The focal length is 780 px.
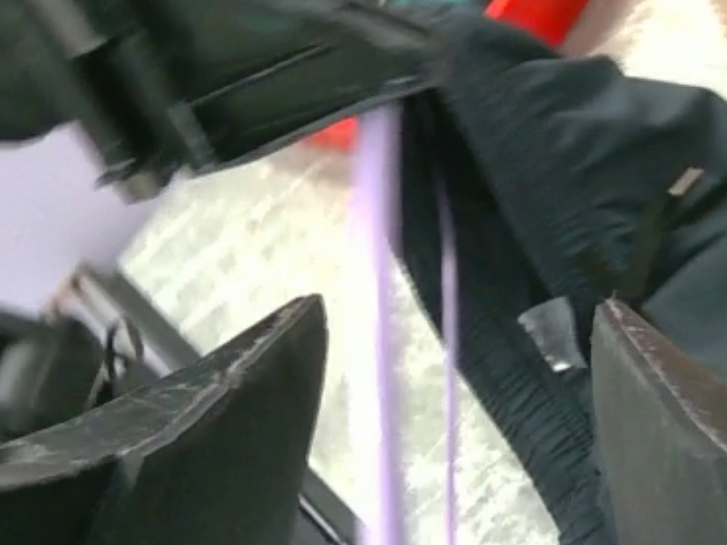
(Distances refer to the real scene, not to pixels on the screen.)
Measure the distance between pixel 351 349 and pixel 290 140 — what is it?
0.285 metres

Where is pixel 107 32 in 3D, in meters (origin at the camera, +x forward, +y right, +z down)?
(0.215, -0.068, -0.065)

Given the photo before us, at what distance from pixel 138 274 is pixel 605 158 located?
1.697ft

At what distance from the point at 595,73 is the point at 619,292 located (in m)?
0.104

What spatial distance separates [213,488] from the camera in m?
0.096

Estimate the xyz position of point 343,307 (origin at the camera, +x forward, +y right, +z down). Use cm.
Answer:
(54.2, -1.2, 2.4)

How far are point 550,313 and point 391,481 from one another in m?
0.184

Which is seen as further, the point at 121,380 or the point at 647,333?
the point at 121,380

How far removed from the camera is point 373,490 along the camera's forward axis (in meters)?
0.188

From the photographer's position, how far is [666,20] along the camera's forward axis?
48.2 centimetres

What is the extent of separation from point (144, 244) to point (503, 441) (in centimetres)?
47.0

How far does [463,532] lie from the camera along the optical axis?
39.8 cm

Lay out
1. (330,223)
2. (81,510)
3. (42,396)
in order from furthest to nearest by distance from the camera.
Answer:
(330,223) > (42,396) > (81,510)

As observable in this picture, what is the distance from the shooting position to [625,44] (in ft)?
1.625

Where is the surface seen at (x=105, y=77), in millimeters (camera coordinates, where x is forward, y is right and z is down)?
(231, -73, -56)

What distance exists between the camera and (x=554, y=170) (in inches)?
13.13

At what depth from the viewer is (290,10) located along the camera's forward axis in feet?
0.740

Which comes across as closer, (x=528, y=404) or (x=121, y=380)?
(x=528, y=404)

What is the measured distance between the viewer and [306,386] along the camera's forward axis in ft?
0.456

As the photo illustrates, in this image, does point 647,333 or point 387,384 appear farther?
point 387,384

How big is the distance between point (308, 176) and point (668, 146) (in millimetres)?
365

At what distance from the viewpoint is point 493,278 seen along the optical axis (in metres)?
0.350

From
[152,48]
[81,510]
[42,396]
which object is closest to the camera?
[81,510]
